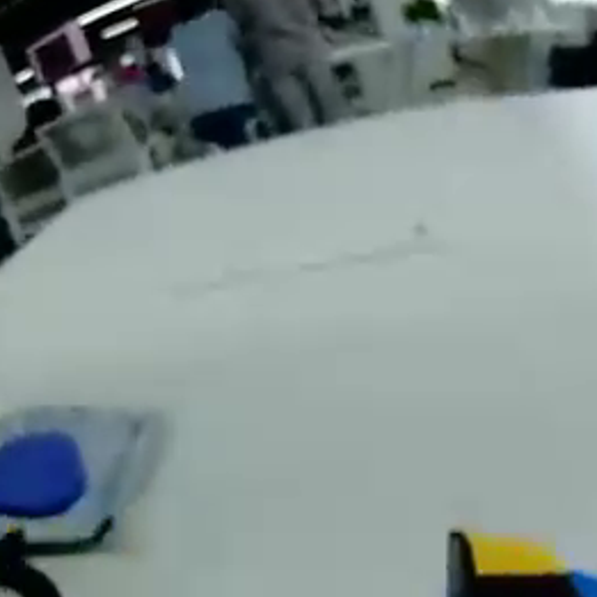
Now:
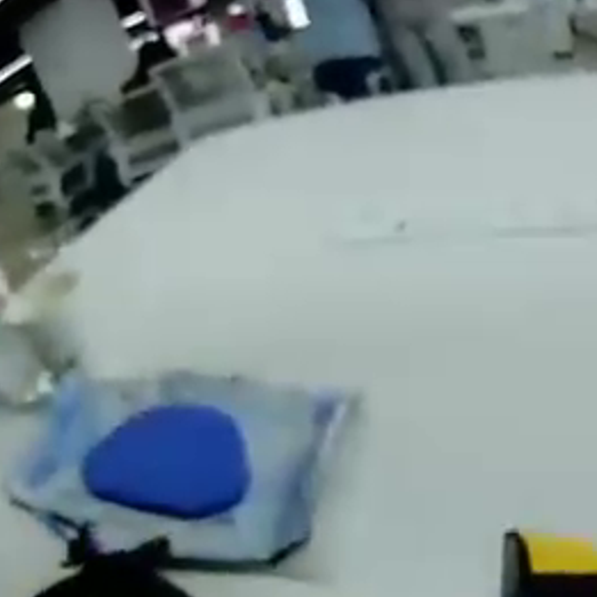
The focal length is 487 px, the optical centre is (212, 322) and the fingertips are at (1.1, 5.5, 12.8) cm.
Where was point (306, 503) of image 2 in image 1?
[117, 496]
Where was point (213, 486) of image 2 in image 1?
[58, 491]
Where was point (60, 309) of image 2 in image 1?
out of view
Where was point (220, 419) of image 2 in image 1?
[65, 440]
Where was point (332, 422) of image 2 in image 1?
[142, 435]
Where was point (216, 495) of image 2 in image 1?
[59, 498]
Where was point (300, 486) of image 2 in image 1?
[115, 484]
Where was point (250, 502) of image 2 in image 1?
[82, 500]
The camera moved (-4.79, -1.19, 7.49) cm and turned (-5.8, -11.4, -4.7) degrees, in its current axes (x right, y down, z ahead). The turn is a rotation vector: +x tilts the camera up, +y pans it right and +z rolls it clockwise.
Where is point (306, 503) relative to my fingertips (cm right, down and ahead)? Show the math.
In image 1: (117, 496)
Lens distortion: too large to triangulate
Depth by eye ≈ 19.3 cm
Right of the camera ≈ 3.9 cm
Down from the camera ≈ 7.7 cm
Offset = (right, down, depth) - fingertips = (3.9, 7.7, 19.3) - (1.1, 5.5, 12.8) = (2.8, 2.2, 6.5) cm
Between the fingers? no
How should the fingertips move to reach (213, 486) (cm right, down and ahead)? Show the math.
In image 1: (58, 491)
Lens distortion: too large to triangulate
Depth by eye ≈ 23.8 cm
Right of the camera ≈ 0.0 cm
Down from the camera ≈ 8.3 cm
Offset = (right, down, depth) - fingertips = (0.0, 8.3, 23.8) - (1.1, 5.5, 12.8) = (-1.1, 2.8, 11.0) cm
Between the fingers? no
